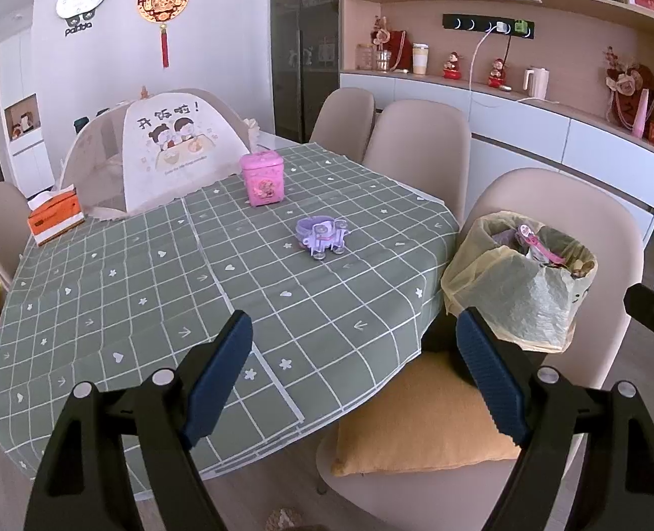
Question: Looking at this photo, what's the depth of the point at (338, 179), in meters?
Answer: about 0.696 m

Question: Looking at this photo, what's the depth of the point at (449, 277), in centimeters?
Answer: about 47.0 cm

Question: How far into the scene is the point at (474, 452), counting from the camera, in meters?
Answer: about 0.420 m

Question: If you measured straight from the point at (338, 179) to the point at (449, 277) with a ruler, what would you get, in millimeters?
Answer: about 359 mm

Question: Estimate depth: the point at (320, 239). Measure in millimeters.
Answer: about 448 mm

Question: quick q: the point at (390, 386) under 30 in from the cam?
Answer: yes

